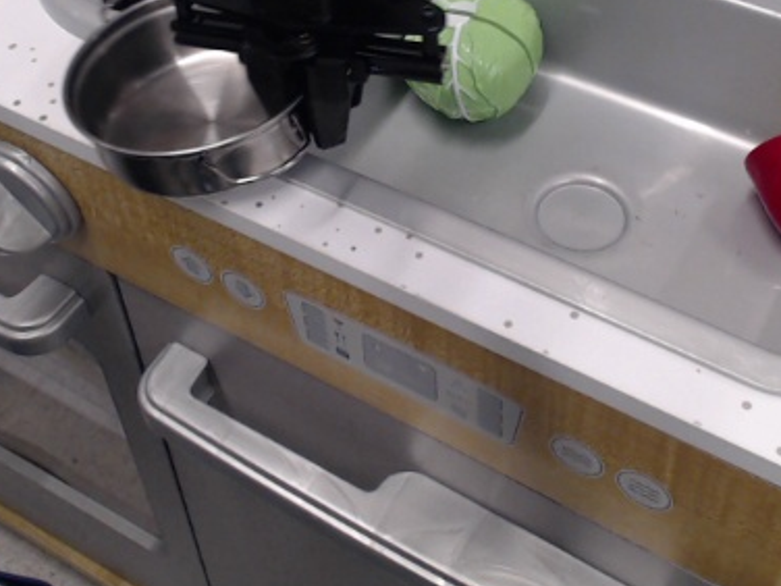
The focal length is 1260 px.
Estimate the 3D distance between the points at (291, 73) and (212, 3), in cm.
4.5
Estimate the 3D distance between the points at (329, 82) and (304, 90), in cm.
4.0
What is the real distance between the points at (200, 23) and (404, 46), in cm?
7.5
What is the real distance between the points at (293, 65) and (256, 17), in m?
0.040
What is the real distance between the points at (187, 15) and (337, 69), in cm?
6.1
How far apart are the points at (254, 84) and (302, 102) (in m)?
0.031
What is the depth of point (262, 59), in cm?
44.6
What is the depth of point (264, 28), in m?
0.447
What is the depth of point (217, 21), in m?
0.458
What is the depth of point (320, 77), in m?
0.446
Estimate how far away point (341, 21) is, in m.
0.429
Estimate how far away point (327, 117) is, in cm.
46.3
